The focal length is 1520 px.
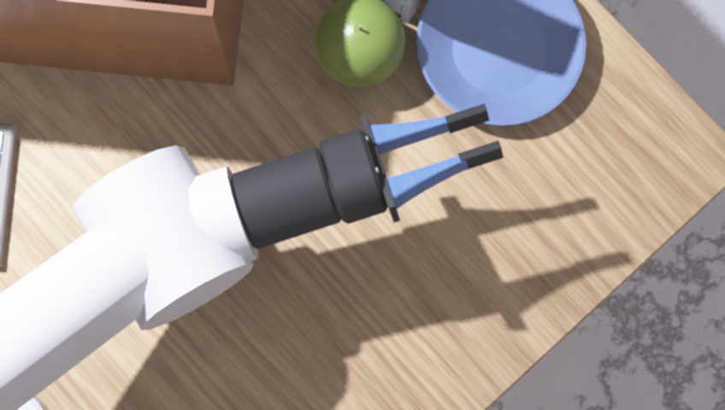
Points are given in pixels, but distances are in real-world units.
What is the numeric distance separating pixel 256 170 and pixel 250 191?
2.3 centimetres

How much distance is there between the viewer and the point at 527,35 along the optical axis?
1.412m

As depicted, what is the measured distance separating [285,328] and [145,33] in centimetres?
29.7

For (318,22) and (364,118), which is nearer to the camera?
(364,118)

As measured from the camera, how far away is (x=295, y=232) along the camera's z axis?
1.249 meters

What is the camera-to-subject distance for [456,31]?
141.2 centimetres

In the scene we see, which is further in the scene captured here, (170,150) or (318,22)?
(318,22)

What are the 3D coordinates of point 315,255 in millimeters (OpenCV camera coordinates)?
(-43, 46, 1379)

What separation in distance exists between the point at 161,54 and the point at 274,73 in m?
0.129

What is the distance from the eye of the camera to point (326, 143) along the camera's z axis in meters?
1.253

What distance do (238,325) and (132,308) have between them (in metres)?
0.172

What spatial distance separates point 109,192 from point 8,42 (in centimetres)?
20.3

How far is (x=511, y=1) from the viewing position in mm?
1416

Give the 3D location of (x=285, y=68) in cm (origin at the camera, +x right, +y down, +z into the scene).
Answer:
(-7.2, -12.7, 140.9)

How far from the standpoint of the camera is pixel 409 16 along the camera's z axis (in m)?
1.395

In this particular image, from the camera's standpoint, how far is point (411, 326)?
136.9 centimetres

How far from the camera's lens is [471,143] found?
1.398m

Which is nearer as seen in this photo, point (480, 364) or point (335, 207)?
point (335, 207)

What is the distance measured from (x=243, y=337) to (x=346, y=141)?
228mm

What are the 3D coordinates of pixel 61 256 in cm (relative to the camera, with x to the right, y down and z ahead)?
(-24.0, 4.1, 120.9)

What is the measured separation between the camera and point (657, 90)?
140.8 centimetres
